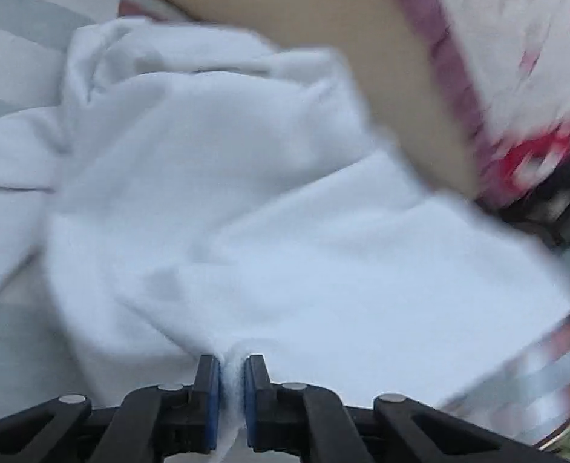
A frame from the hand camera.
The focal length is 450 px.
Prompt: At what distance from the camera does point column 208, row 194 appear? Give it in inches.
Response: 8.8 inches from the camera.

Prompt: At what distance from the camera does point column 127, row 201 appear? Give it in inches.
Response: 8.4 inches from the camera.

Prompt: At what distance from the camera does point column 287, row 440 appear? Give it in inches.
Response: 3.8 inches from the camera.

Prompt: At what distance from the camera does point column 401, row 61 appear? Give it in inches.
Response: 19.3 inches from the camera.

